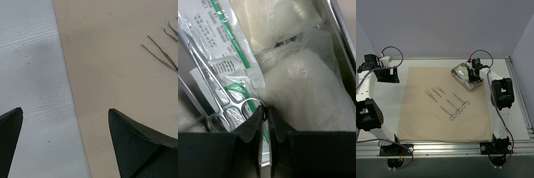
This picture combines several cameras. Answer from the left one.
required lateral move for the tweezers seen at (x=167, y=57) = right
remaining stroke from the gripper tips to the tweezers seen at (x=167, y=57) (cm) = 18.6
